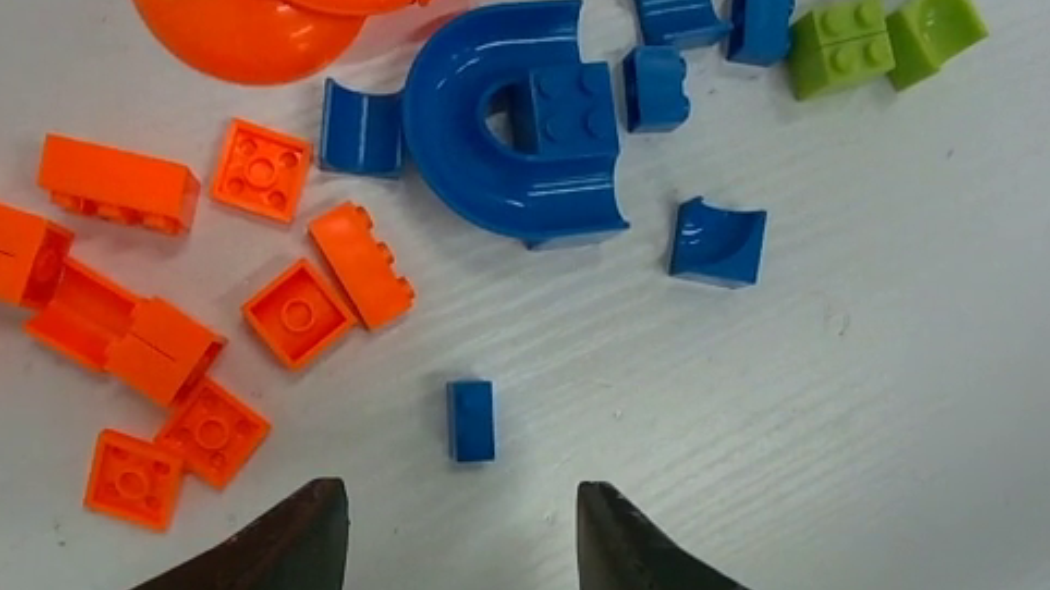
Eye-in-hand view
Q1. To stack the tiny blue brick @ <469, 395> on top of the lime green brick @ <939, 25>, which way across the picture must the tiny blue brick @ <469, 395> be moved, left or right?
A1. right

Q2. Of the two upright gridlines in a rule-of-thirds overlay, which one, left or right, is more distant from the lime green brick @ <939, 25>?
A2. left

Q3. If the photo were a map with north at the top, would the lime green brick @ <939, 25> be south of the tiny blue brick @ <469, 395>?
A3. no

